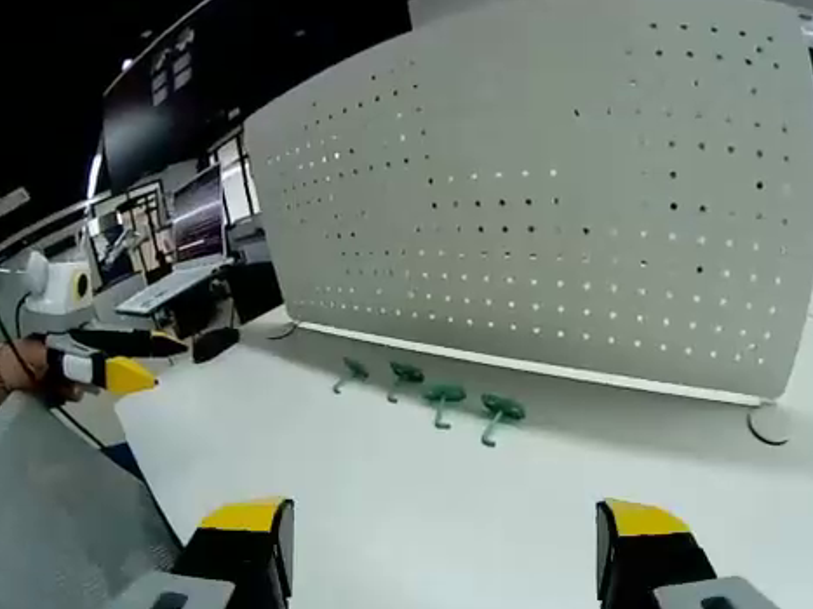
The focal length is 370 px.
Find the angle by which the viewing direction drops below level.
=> Approx. 20°
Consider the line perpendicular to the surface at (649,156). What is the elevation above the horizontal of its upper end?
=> Approx. 0°
